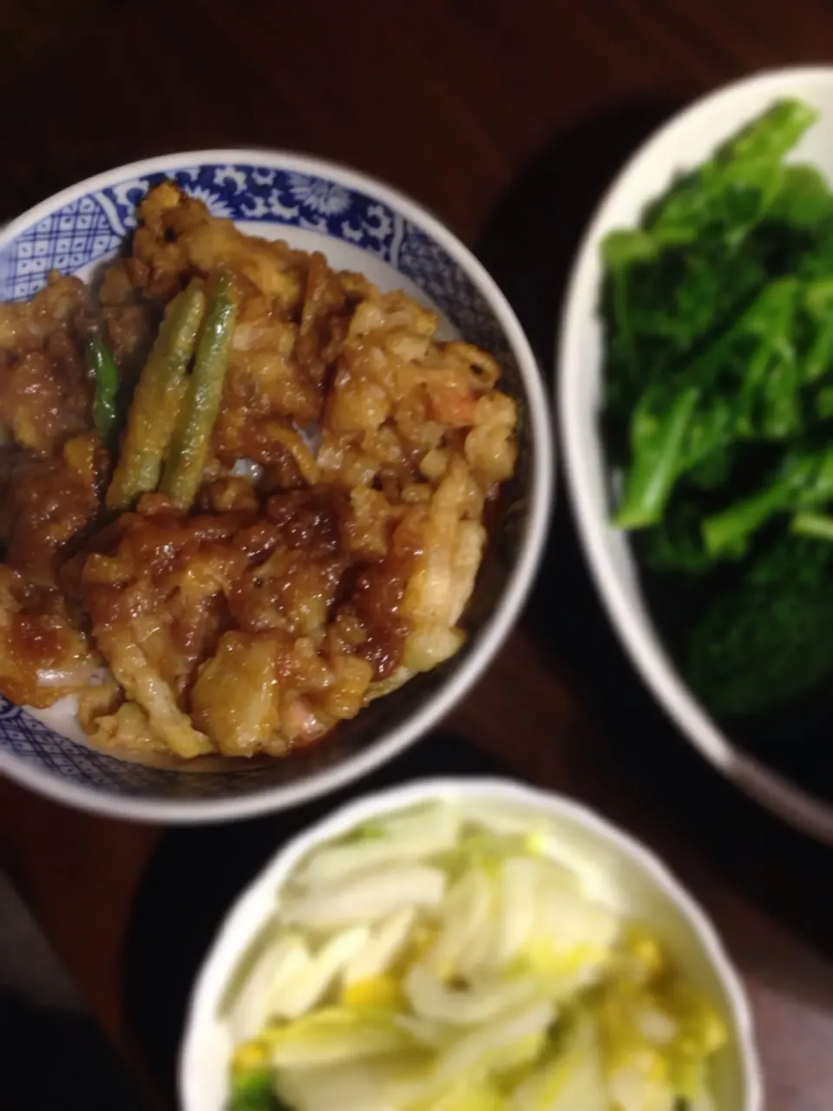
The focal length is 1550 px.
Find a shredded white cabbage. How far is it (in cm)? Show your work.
Position in the image: (464, 979)
Endpoints: (261, 952), (721, 1019)
Size in the image = sqrt((721 - 261)^2 + (1019 - 952)^2) = 465 px
Actual size: about 11.5 cm
Distance = focal length * actual size / size in the image = 1550 * 11.5 / 465 = 38.3 cm
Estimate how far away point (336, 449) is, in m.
0.40
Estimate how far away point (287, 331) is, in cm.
40.5
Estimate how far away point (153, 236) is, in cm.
40.5
